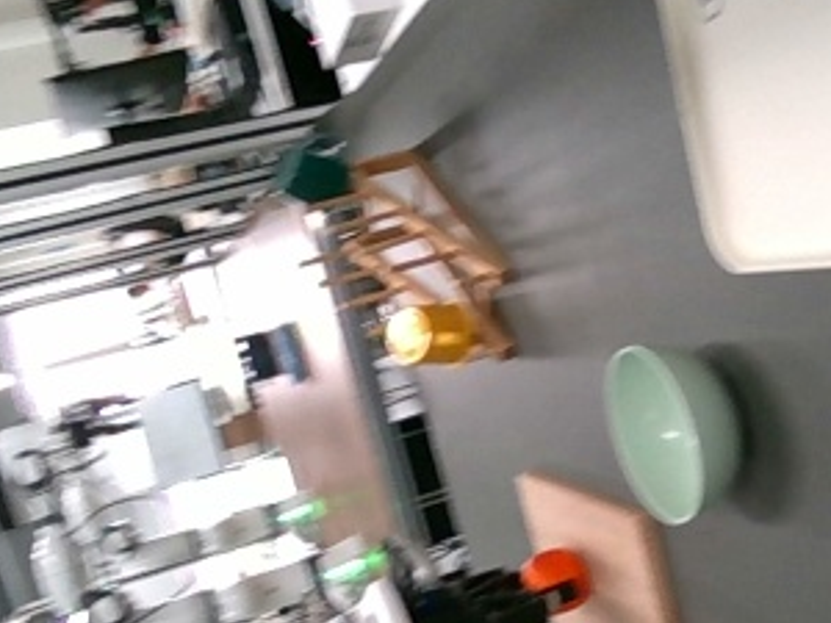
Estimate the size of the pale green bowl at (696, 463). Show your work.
Real size ≈ 12.8 cm
Opposite edges: (633, 347), (711, 503)
Size in the image = √((711 − 633)² + (503 − 347)²) = 174 px
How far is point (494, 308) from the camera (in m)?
1.210
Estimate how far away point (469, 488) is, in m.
1.555
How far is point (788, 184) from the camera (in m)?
0.619
